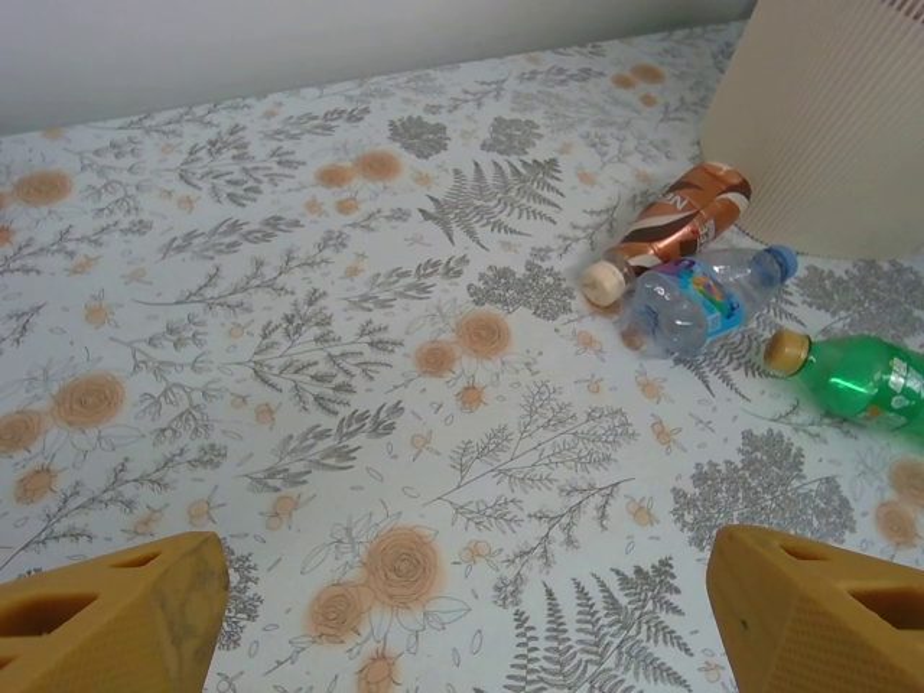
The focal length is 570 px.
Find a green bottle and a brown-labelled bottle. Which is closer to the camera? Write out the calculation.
Green bottle: at (864, 378), depth ≈ 38.2 cm
Brown-labelled bottle: at (711, 195), depth ≈ 45.1 cm
Compare the depths: 38.2 < 45.1
Closer to the camera: green bottle
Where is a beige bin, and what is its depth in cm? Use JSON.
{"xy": [816, 111], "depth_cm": 42.3}
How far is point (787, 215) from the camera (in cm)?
49.0
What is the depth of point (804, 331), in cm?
46.6
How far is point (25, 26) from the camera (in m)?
0.458
